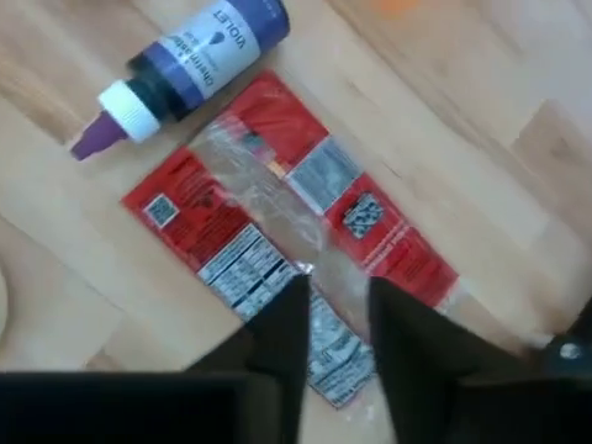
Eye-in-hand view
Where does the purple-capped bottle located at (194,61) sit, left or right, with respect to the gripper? left
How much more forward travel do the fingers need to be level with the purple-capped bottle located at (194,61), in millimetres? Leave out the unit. 101
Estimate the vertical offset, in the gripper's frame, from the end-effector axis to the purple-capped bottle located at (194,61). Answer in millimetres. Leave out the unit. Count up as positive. 61
